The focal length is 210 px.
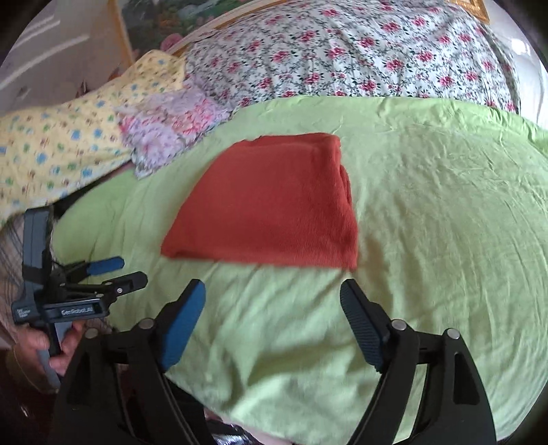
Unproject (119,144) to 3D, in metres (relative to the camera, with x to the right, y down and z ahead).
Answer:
(-0.453, -0.252, 0.475)

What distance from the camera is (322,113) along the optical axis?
492 millimetres

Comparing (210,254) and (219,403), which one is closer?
(219,403)

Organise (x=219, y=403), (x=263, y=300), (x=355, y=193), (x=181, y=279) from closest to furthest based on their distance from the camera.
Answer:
1. (x=219, y=403)
2. (x=263, y=300)
3. (x=181, y=279)
4. (x=355, y=193)

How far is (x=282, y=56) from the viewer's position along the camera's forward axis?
487 mm

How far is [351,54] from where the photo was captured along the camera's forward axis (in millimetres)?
412

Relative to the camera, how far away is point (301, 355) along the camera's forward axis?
0.146 m

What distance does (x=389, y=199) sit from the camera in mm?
245

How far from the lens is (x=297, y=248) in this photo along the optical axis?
0.195 meters

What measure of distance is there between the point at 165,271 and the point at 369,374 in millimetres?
239

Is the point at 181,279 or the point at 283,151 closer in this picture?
the point at 181,279

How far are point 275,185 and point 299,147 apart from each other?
0.286 feet

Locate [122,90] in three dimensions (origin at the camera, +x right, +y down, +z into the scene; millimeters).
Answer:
(-525, -486, 484)

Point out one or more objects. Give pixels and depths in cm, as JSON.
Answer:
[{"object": "floral quilt", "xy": [342, 61], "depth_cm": 43.9}]

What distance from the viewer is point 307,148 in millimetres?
282

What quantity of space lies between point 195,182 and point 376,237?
0.336 metres

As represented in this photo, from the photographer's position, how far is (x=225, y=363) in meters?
0.151

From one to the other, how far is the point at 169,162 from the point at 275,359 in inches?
23.22
